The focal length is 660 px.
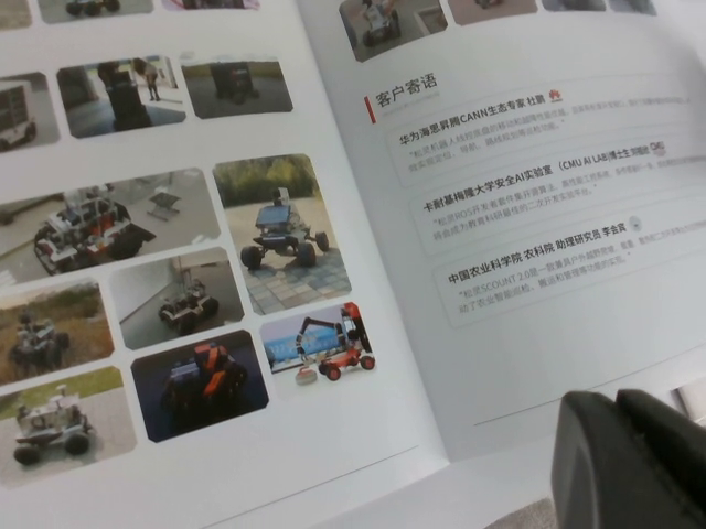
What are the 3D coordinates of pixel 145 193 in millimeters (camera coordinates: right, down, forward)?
(-72, -29, 236)

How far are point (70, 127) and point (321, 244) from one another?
0.098 metres

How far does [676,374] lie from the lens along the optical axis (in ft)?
0.846

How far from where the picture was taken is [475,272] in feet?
0.838

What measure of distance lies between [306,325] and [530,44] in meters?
0.152

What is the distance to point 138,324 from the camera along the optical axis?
8.71 inches

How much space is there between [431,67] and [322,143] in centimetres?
5.4

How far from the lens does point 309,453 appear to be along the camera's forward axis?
228 mm

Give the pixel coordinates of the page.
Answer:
[530,220]

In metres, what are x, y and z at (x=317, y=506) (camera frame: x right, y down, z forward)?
(-0.011, 0.078, 0.225)

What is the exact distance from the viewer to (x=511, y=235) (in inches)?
10.13

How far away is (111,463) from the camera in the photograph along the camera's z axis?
20.7 cm

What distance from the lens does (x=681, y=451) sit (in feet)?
0.294

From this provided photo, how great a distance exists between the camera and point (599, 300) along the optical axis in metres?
0.257

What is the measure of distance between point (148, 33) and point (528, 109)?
0.498 ft
